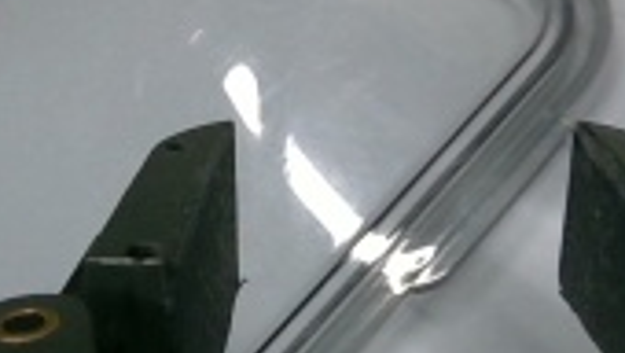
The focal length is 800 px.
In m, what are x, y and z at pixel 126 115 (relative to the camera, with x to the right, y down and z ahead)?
(-0.040, -0.013, 0.171)

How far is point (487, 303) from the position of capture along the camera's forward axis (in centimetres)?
13.2

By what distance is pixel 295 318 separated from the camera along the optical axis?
0.138m

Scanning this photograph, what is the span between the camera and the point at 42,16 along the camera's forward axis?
194mm

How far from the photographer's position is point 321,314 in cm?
13.7

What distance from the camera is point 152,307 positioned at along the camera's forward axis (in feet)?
0.236

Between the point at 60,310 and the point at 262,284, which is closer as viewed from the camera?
the point at 60,310

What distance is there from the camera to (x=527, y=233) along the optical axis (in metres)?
0.136

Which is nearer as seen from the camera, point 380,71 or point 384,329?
point 384,329

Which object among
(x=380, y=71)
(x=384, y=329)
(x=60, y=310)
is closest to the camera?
(x=60, y=310)

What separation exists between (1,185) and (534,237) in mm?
109

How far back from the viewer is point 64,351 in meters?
0.065

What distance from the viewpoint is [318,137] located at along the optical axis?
0.514ft

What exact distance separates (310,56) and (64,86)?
0.057 metres

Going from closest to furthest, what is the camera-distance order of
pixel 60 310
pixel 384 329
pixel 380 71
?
pixel 60 310 → pixel 384 329 → pixel 380 71

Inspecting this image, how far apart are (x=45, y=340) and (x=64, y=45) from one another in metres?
0.133

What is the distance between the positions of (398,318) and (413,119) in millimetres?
40

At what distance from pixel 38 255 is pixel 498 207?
3.49 inches

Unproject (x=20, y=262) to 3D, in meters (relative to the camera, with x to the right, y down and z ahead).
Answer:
(-0.057, 0.017, 0.159)

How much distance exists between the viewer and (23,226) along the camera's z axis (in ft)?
0.536

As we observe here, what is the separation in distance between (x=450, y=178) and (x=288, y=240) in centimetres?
3.1

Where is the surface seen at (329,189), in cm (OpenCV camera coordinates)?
(0.3, 0.2, 15.0)
